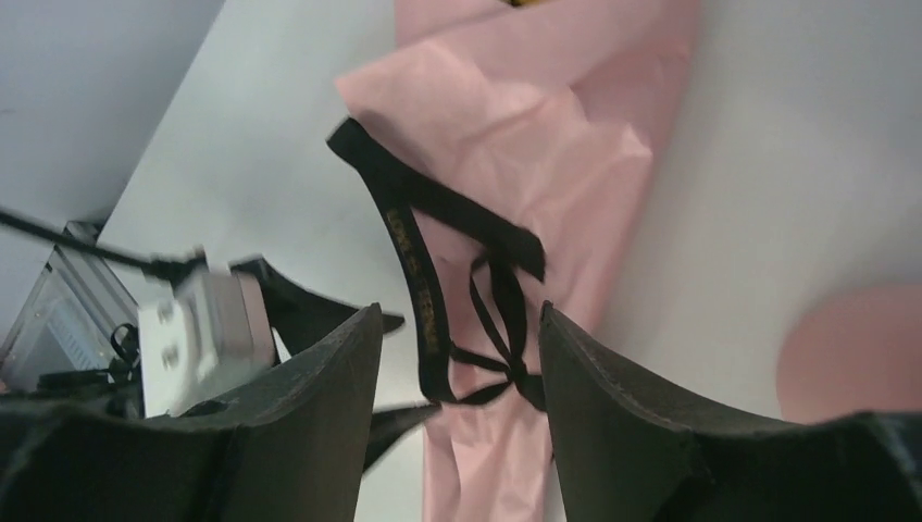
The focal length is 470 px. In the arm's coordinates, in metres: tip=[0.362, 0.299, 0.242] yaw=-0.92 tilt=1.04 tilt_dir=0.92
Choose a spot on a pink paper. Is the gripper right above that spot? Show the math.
Pink paper: pixel (520, 100)
Spot straight below the gripper: (583, 307)
Gap right in the image: about -0.025 m
Gap up in the image: about 0.137 m
Image right, in the arm's axes = (cos(yaw), sin(yaw)) = (cos(-0.92), sin(-0.92)) = (0.606, -0.796)
Image up, in the arm's axes = (-sin(yaw), cos(yaw)) = (0.796, 0.606)
Move = gap right * image right + gap up * image up = -0.025 * (0.606, -0.796) + 0.137 * (0.796, 0.606) = (0.094, 0.103) m
Target = tip + move = (0.362, 0.299) + (0.094, 0.103) = (0.456, 0.402) m
Distance to move = sqrt(0.094^2 + 0.103^2) = 0.139 m
Lined up (within 0.02 m)? 0.139 >= 0.02, so no
